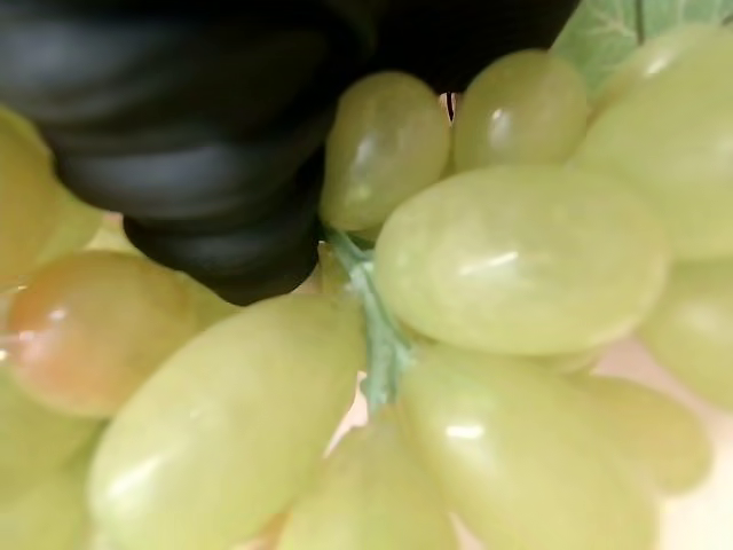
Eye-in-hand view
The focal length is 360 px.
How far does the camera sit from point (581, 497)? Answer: It's about 2.1 inches away.
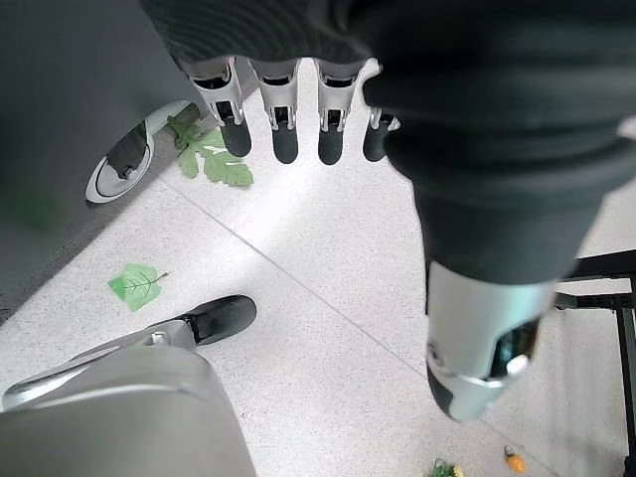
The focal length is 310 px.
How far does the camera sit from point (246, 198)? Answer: It's about 24.1 inches away.
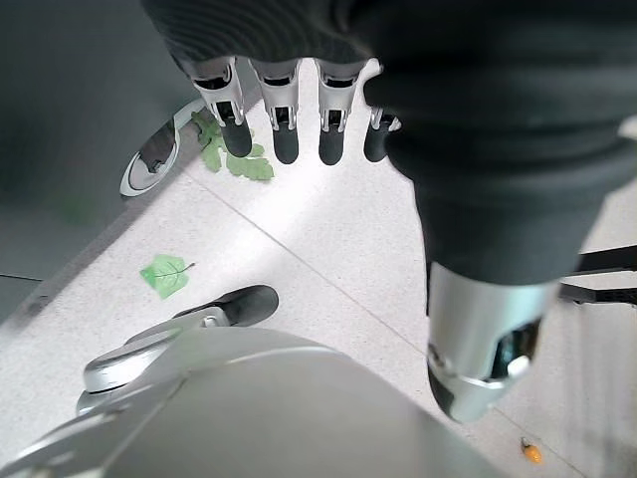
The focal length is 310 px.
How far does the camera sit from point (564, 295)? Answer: It's about 30.9 inches away.
